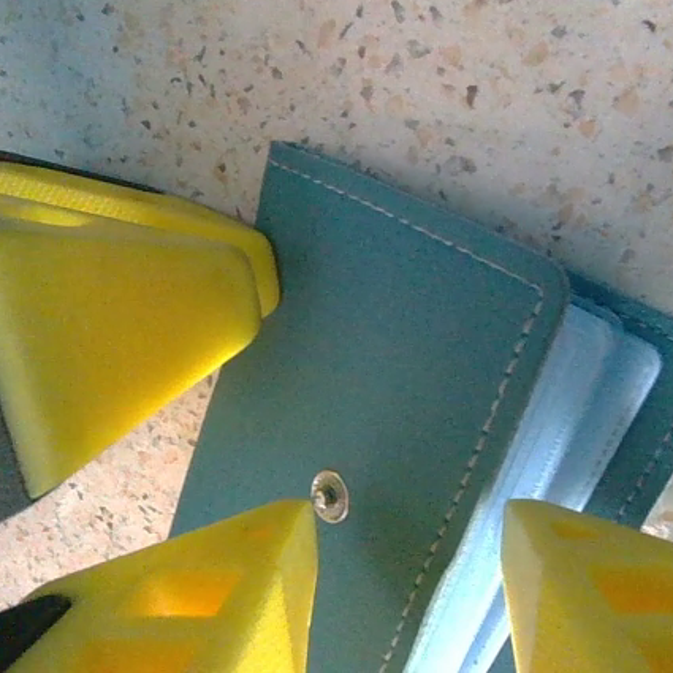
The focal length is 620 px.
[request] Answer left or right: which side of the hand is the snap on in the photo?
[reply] left
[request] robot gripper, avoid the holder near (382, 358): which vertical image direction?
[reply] down
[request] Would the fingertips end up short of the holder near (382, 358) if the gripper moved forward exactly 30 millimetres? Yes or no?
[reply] no
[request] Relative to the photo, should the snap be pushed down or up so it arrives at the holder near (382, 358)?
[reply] up
